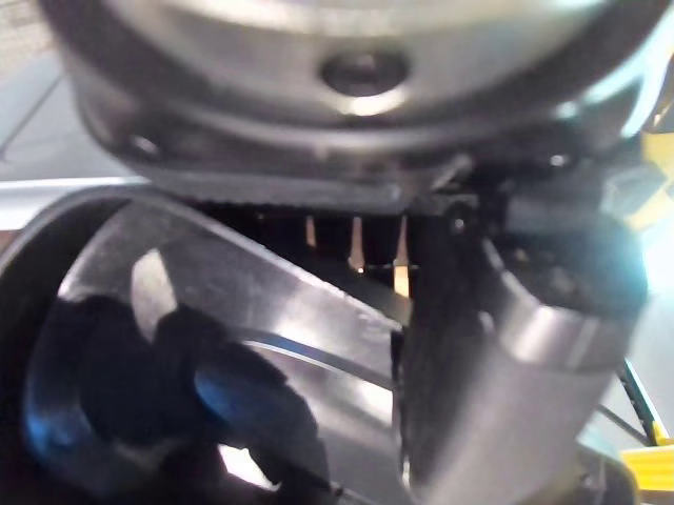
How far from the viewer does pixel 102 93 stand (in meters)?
0.050

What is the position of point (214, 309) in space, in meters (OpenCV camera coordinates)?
(-0.039, 0.011, 0.090)

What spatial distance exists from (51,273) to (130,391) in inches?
1.53

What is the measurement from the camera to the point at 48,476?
0.272 feet

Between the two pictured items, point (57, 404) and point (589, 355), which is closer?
point (589, 355)

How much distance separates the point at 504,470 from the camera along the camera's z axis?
0.048 meters

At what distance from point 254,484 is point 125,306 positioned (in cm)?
7.2

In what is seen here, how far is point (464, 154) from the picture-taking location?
0.168 feet

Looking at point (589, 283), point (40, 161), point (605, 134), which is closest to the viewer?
point (589, 283)

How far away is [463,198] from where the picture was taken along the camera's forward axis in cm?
5.0

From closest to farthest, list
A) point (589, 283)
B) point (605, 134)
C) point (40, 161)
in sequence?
point (589, 283), point (605, 134), point (40, 161)

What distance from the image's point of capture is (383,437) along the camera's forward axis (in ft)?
0.319

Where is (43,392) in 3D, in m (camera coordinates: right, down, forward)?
(-0.082, 0.033, 0.083)

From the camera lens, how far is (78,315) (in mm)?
87

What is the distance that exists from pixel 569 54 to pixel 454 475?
0.214ft

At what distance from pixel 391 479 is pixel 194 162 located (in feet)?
0.349

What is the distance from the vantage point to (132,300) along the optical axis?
0.286 ft

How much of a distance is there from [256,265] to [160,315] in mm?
34

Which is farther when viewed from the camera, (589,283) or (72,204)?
(72,204)

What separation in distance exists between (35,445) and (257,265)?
0.249 feet

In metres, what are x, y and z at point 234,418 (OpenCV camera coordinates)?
(-0.039, 0.049, 0.105)

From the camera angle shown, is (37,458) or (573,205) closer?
(573,205)

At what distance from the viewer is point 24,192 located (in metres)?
0.199
